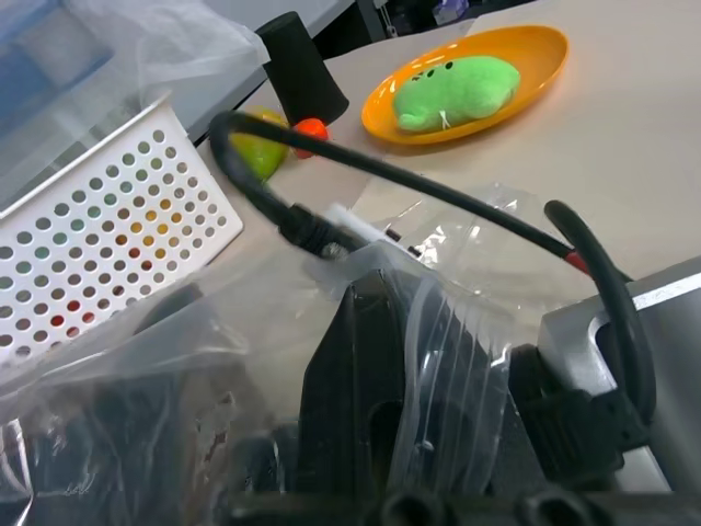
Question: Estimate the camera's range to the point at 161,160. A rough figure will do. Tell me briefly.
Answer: Approximately 359 mm.

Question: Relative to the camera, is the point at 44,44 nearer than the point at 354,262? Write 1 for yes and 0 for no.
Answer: 0

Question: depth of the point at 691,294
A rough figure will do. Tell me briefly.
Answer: 99 mm.

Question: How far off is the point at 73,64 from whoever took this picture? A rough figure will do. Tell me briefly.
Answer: Approximately 322 mm.

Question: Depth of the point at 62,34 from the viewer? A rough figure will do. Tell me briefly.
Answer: Maybe 313 mm.

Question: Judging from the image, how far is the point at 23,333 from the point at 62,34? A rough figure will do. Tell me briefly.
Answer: Straight line: 224 mm.

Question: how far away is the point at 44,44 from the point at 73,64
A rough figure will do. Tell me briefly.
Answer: Around 20 mm.

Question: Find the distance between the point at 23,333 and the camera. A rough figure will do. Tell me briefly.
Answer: Looks like 324 mm.

